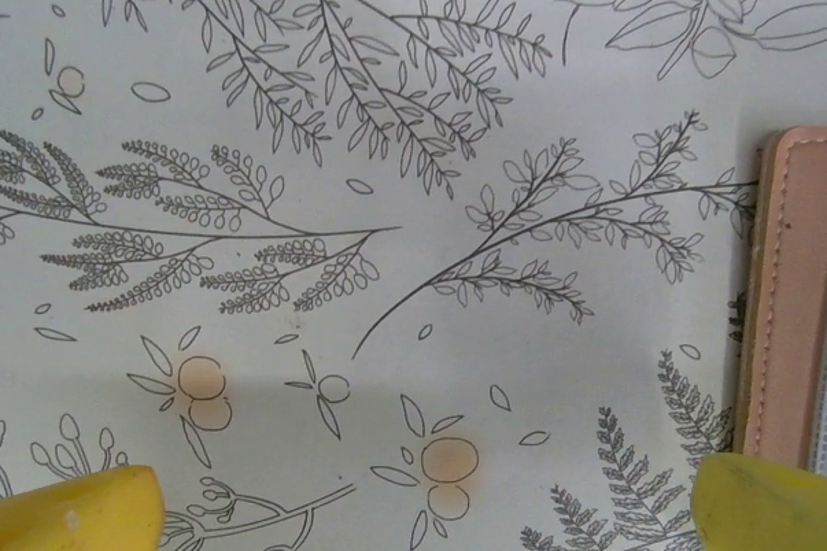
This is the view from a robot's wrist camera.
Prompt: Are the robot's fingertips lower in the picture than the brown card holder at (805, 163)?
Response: Yes.

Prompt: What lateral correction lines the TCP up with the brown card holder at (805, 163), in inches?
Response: 3.1 in to the right.

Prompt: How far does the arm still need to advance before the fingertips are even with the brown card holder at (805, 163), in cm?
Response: 4.2 cm.

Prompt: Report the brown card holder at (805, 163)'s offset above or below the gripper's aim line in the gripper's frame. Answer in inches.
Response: 1.9 in up.

